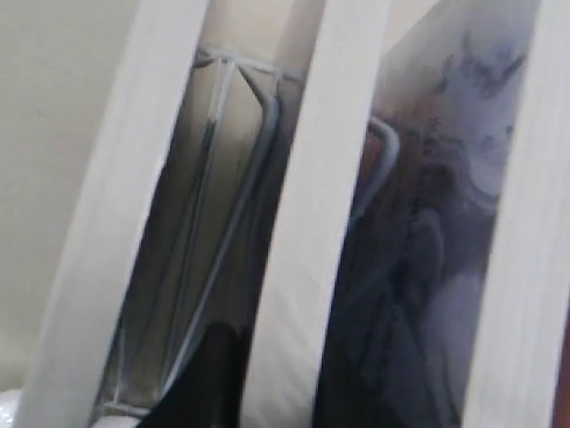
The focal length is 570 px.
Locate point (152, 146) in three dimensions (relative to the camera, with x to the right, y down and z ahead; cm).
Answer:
(-2.0, -1.0, 8.8)

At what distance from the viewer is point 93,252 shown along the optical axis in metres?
0.08

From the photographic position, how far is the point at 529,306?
0.318 ft

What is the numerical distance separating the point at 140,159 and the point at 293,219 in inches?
1.01

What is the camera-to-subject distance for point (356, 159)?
0.10 meters

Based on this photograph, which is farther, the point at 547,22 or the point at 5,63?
the point at 5,63

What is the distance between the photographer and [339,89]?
97mm

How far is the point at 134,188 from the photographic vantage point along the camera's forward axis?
8.6cm

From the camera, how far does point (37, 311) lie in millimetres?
279

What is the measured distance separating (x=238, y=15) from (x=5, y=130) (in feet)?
0.46

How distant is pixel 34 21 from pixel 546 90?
10.75 inches

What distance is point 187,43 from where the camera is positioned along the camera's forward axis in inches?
3.62

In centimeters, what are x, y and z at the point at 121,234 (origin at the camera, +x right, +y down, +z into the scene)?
(-2.4, 0.3, 8.5)

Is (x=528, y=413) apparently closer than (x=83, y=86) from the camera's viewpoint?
Yes

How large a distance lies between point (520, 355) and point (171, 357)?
0.19 metres

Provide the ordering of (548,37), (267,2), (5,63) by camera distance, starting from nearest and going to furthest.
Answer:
1. (548,37)
2. (5,63)
3. (267,2)

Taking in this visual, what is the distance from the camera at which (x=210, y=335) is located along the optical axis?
10.8 cm

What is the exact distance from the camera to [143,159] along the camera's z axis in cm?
8.7

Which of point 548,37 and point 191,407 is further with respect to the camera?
point 548,37

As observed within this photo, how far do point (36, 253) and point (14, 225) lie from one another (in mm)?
17

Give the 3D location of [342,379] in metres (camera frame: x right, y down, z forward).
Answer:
(0.009, 0.027, 0.093)

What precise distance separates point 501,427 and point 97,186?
0.07 metres

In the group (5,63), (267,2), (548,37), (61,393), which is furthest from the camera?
(267,2)
